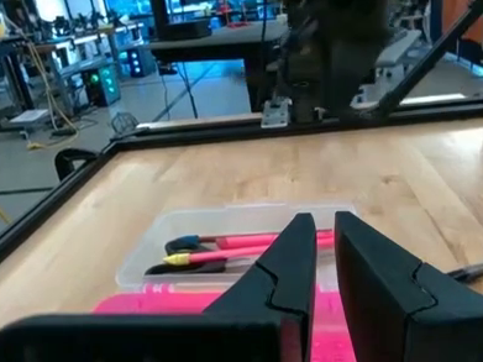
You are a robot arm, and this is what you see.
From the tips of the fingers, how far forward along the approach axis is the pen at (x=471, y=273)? Around 0.196 m.
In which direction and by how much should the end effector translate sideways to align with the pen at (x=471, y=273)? 0.153 m right.
